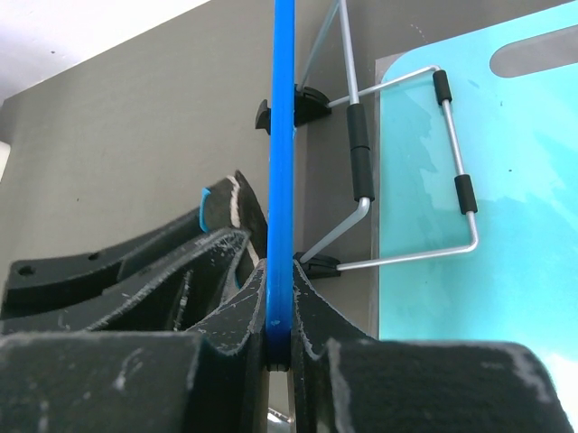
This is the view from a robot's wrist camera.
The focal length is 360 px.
**Where along the depth axis is pixel [465, 207], counting from the camera? Answer in a sentence.**
It's roughly 24.3 cm from the lens.

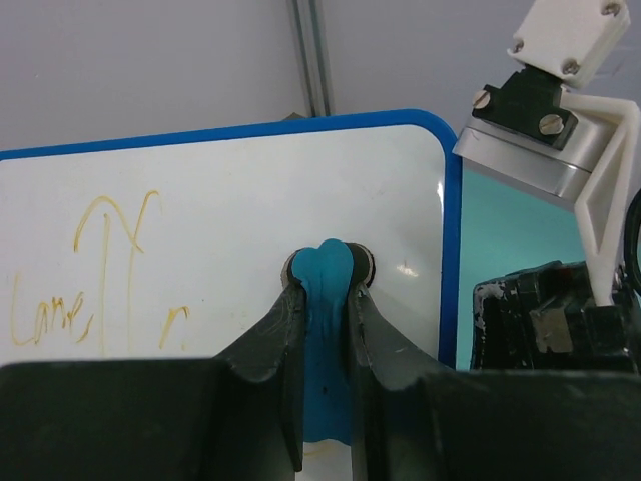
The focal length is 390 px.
**Where along the depth axis is pixel [98, 301], counting from the camera? Answer in a sentence.**
It's roughly 22.3 cm from the lens.

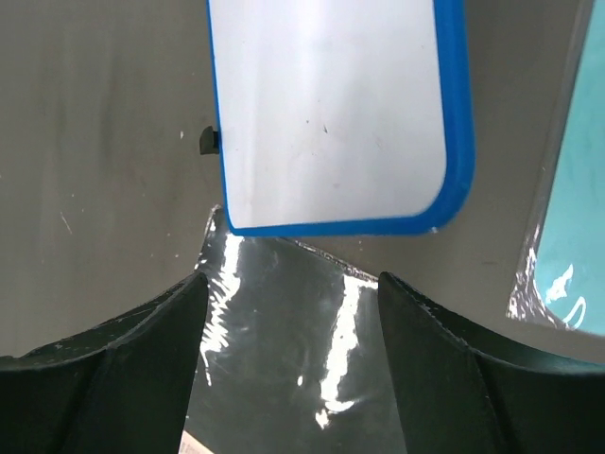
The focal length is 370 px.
**Where along the depth axis is pixel [335, 399], counting from the camera? Answer in a sentence.**
It's roughly 27.9 cm from the lens.

